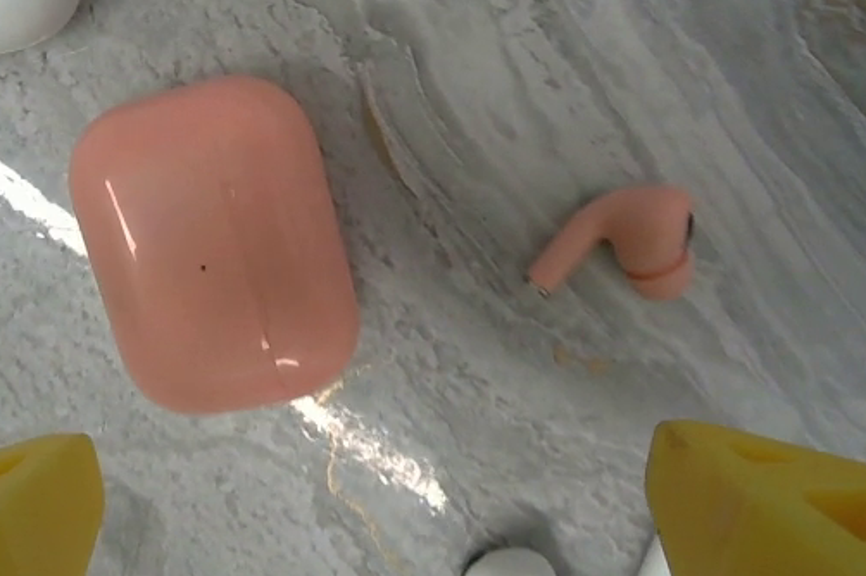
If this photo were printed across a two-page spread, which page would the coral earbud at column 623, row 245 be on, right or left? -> Right
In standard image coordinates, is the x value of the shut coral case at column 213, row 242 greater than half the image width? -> No
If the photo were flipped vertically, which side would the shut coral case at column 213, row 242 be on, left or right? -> Left
